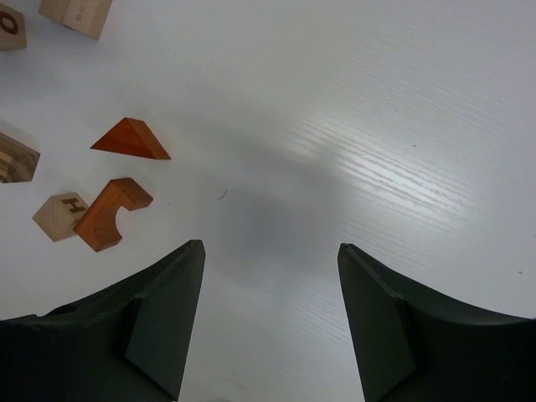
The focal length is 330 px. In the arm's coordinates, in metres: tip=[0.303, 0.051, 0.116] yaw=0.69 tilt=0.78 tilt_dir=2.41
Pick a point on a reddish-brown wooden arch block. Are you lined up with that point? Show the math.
Reddish-brown wooden arch block: at (95, 228)
Where the gripper would land if it went straight down: (292, 216)
Gap right in the picture ≈ -0.165 m
Gap up in the picture ≈ -0.008 m
Picture right, in the arm's axes = (cos(yaw), sin(yaw)) = (cos(0.69), sin(0.69)) = (0.771, 0.637)
Picture up, in the arm's axes = (-sin(yaw), cos(yaw)) = (-0.637, 0.771)
Move = gap right × picture right + gap up × picture up = -0.165 × (0.771, 0.637) + (-0.008) × (-0.637, 0.771) = (-0.122, -0.111) m
New position = tip + move = (0.303, 0.051) + (-0.122, -0.111) = (0.181, -0.060) m
Length of the move = √((-0.122)² + (-0.111)²) = 0.165 m
Lined up (within 0.02 m)? 0.165 ≥ 0.02, so no
